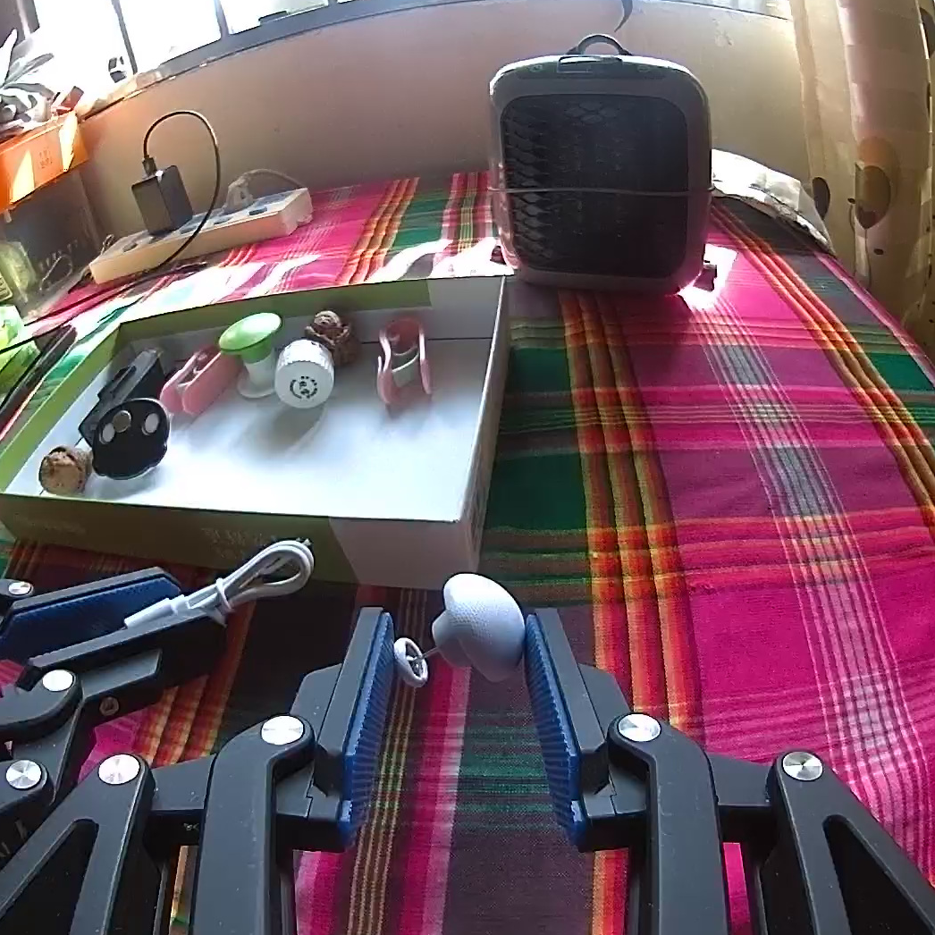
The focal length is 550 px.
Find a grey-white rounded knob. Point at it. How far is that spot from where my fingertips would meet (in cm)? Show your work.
Where the fingertips would meet: pixel (457, 638), depth ≈ 12.9 cm
Grey-white rounded knob: pixel (480, 625), depth ≈ 11.2 cm
Forward = object depth - fingertip depth = 11.2 - 12.9 = -1.7 cm
Right of the fingertips ≈ 0.5 cm
Down from the fingertips ≈ -0.8 cm
Straight-line distance = √(forward² + right² + down²) = √((-1.7)² + 0.5² + (-0.8)²) = 1.9 cm
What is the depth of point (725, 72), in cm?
39.9
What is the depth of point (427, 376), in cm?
23.1
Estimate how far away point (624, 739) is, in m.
0.074
